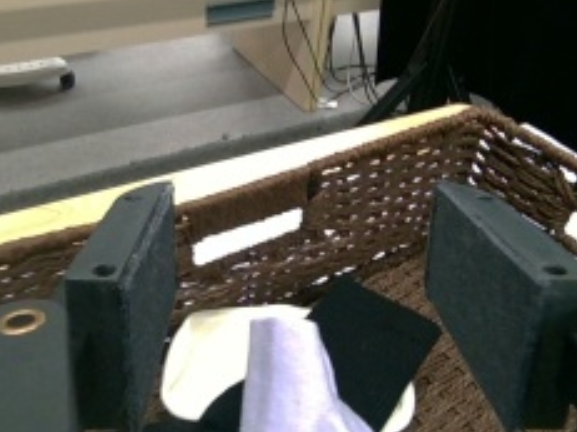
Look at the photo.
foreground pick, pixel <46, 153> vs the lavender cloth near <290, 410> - the lavender cloth near <290, 410>
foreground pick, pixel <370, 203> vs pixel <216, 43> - pixel <370, 203>
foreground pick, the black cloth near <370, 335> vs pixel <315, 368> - pixel <315, 368>
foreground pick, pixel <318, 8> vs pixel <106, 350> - pixel <106, 350>
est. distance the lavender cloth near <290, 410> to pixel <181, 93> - 68 in
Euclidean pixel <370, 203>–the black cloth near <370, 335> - 4 in
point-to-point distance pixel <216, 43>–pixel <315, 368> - 84 in
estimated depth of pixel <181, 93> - 73 in
